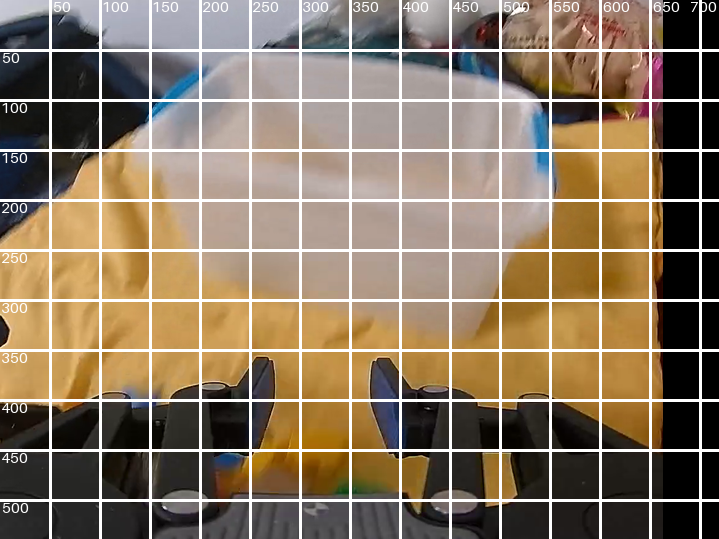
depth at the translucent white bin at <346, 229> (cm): 28
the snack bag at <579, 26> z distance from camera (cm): 43
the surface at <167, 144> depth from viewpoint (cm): 29
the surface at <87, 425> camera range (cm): 8
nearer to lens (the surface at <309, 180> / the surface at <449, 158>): surface at <309, 180>
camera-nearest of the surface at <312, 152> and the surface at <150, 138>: surface at <150, 138>
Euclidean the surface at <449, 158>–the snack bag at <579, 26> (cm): 27
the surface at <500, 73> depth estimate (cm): 49
